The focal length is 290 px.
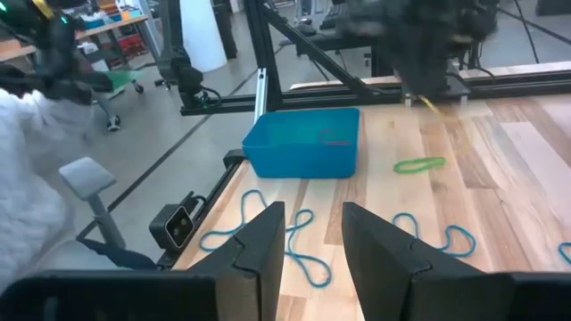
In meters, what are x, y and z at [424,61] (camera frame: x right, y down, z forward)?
(0.155, -0.113, 0.327)

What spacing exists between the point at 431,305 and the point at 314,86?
2.528ft

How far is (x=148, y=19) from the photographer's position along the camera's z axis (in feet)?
11.61

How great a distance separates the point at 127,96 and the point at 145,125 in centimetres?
136.3

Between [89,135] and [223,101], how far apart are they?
309.3 centimetres

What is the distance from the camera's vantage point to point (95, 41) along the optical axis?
3531 mm

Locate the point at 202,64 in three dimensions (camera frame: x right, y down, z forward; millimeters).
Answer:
(-1145, -1318, 3920)

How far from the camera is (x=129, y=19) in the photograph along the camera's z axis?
3347 mm

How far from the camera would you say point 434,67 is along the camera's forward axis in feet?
1.08

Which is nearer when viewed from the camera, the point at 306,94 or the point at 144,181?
the point at 306,94

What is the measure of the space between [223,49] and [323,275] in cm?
410.2

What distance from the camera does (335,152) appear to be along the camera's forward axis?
0.43m

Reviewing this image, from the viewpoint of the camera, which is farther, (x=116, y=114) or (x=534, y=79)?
(x=116, y=114)

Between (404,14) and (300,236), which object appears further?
(300,236)

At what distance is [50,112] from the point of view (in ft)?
1.49

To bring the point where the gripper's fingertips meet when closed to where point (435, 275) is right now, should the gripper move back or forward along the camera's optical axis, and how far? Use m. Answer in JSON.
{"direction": "back", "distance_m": 0.052}

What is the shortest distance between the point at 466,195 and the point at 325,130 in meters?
0.25

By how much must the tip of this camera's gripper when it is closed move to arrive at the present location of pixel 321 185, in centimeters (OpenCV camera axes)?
(4.2, 1.7, 34.5)

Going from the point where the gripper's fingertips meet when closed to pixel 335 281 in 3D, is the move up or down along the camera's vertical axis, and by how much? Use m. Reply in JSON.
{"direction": "down", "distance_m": 0.111}

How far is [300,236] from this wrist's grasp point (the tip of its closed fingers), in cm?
27.8

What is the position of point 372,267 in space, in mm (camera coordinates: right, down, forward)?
(23, 28, 78)

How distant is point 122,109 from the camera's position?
3690mm

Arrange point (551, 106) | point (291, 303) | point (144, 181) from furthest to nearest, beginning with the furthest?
point (144, 181)
point (551, 106)
point (291, 303)

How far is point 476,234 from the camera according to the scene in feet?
1.09

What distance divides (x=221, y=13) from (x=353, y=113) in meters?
4.05

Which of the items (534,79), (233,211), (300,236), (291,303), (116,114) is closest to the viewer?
(291,303)

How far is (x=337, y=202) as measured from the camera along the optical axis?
1.362ft
